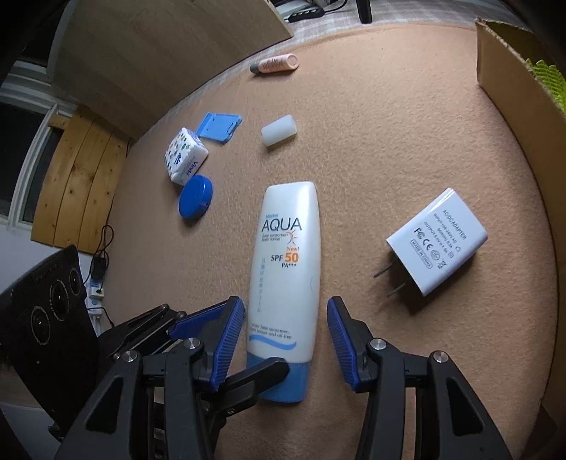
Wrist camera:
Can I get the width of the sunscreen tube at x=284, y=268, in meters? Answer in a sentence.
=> Measured across, the sunscreen tube at x=284, y=268 comes to 0.043 m.
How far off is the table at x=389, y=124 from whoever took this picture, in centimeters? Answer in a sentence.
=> In this image, the depth of the table at x=389, y=124 is roughly 12.6 cm.
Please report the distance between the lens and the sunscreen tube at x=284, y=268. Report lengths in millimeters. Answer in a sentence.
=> Relative to the camera, the sunscreen tube at x=284, y=268 sits at a depth of 123 mm.
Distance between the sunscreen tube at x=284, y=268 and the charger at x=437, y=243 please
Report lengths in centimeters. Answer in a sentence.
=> The vector from the sunscreen tube at x=284, y=268 to the charger at x=437, y=243 has a length of 8.3 cm.
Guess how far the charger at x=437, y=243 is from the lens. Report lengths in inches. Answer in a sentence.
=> The depth of the charger at x=437, y=243 is 3.3 in.
